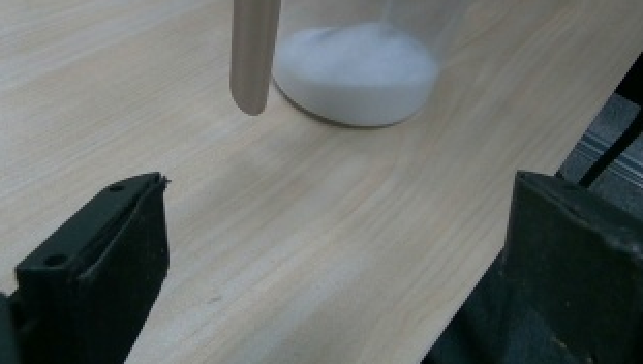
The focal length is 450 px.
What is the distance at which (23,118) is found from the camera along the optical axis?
6.72 inches

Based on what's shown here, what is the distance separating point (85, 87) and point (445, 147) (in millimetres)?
158

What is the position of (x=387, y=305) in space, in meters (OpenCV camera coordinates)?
(0.021, 0.040, 0.149)

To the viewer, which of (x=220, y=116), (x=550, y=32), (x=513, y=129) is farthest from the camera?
(x=550, y=32)

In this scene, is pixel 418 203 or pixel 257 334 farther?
pixel 418 203

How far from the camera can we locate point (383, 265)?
0.158 meters

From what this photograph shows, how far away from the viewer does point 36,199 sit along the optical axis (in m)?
0.151

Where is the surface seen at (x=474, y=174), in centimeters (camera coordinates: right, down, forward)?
(6.4, -0.3, 19.0)

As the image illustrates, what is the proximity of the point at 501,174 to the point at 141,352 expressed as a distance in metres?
0.152

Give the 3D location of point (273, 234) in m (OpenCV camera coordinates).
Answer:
(-0.017, 0.018, 0.158)

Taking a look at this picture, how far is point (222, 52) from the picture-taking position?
0.215m

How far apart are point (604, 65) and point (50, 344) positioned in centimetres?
28.9

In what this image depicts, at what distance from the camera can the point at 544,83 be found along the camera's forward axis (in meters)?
0.236

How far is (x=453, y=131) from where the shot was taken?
0.670 ft

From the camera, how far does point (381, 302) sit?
149 millimetres

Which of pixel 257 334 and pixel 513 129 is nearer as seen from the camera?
pixel 257 334

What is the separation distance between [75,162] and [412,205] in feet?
0.423

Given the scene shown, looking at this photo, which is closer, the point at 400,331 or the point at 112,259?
the point at 112,259

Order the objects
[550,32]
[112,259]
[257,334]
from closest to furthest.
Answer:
[112,259], [257,334], [550,32]

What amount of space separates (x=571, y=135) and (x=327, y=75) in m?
0.123

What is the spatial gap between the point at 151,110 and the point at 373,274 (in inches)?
4.41

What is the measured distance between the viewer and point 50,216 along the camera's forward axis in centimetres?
14.8

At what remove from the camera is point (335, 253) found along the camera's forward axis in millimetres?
158
